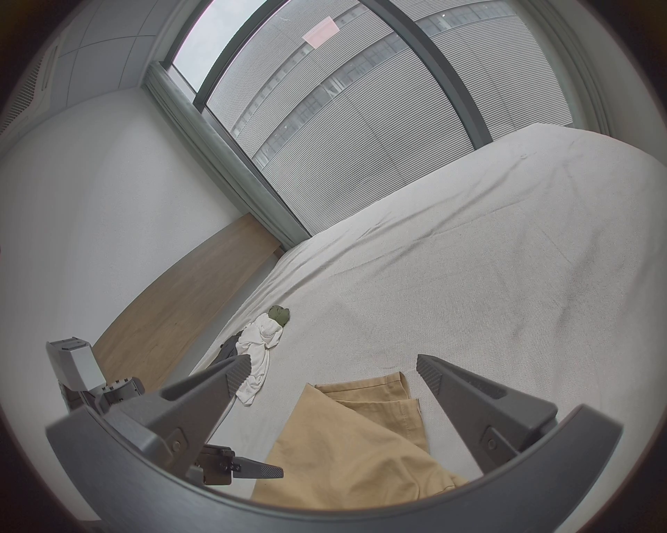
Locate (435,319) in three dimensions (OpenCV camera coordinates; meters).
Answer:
(0.153, 0.077, 0.240)

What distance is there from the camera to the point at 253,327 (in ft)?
1.760

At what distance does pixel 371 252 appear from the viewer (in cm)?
53.8

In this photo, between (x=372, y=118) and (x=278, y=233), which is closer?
(x=372, y=118)

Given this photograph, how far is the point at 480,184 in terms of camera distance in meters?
0.418

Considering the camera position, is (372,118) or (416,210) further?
(372,118)

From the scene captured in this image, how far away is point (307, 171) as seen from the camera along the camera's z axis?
3.961ft

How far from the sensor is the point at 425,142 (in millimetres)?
870

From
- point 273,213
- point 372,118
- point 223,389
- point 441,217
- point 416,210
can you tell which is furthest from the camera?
point 273,213

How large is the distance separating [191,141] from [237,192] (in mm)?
632

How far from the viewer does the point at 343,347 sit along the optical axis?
31.8 centimetres

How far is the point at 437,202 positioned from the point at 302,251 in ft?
2.731

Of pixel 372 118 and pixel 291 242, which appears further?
pixel 291 242

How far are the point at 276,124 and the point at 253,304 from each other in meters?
1.228

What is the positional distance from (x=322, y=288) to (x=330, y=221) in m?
0.916

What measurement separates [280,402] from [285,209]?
1293 mm

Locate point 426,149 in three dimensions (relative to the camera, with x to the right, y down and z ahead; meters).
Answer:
(0.567, -0.711, 0.890)

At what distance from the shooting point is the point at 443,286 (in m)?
0.273

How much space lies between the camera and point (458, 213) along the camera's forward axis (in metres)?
0.389

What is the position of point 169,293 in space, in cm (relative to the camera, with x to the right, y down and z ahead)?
(-90.8, 14.7, 77.7)

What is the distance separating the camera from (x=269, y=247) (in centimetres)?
141.3

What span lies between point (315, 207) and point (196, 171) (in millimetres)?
1073

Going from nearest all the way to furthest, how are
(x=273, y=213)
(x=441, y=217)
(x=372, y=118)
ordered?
(x=441, y=217)
(x=372, y=118)
(x=273, y=213)
